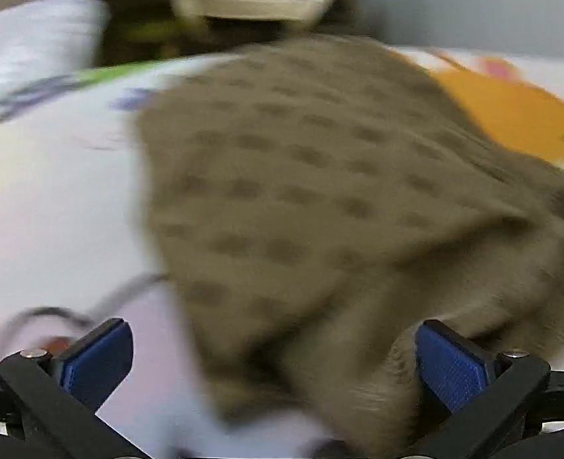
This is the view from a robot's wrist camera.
the spot at pixel (119, 451) camera range: 6.6 cm
which nearer the spot at pixel (487, 432) vs the spot at pixel (458, 389): the spot at pixel (487, 432)
the spot at pixel (217, 0) to the spot at pixel (487, 432) straight line: 123.9 cm
the spot at pixel (118, 123) or the spot at pixel (316, 226) in front: the spot at pixel (316, 226)
the spot at pixel (217, 0) depth: 113.5 cm
camera range to the spot at pixel (273, 457): 16.2 cm
